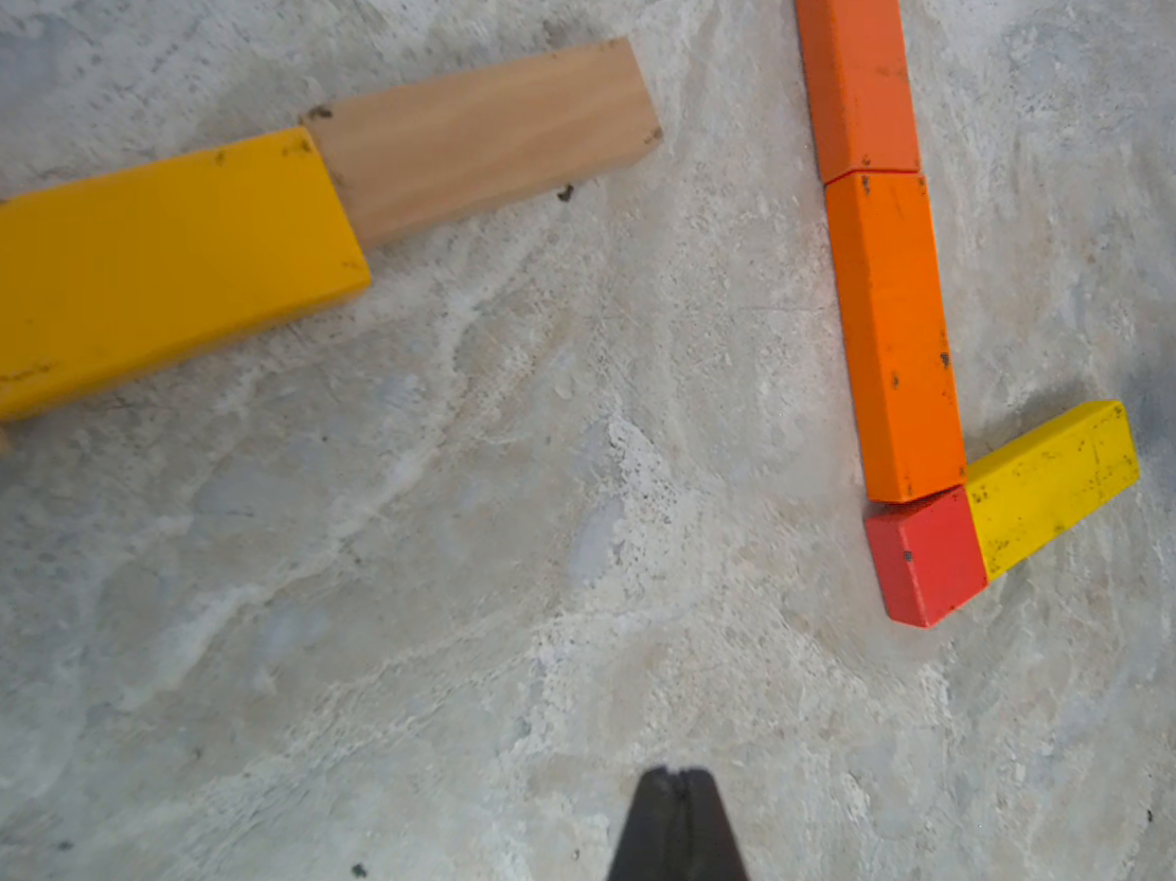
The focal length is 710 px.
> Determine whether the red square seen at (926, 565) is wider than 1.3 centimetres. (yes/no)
yes
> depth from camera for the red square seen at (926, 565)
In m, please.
0.203 metres
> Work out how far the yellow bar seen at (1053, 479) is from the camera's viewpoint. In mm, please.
235 millimetres
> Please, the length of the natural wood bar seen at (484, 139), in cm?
7.3 centimetres
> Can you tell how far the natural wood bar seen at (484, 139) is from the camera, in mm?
149 millimetres
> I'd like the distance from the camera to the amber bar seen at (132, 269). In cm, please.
11.7 centimetres
